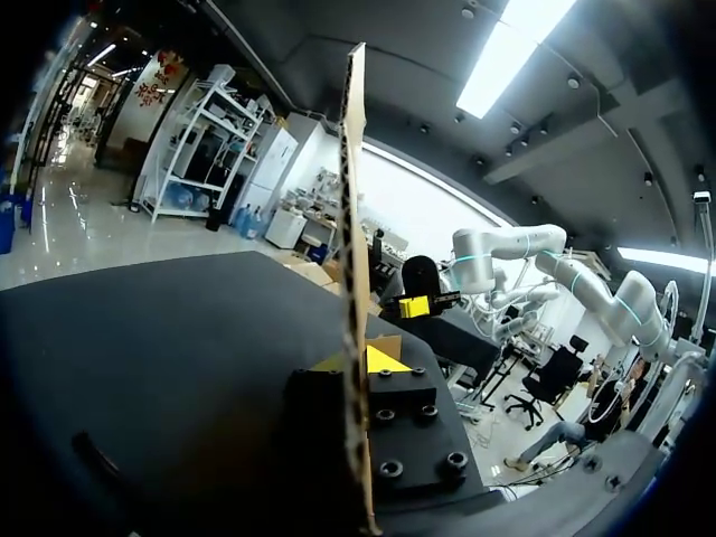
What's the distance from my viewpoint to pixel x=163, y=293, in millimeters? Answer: About 289 millimeters
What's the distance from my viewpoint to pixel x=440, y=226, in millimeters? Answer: About 4806 millimeters
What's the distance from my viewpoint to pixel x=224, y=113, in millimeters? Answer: About 2245 millimeters
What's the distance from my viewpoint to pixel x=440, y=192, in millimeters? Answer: About 4776 millimeters
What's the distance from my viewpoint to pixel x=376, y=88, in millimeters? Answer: About 3400 millimeters
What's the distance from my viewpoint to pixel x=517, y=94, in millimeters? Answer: About 1792 millimeters
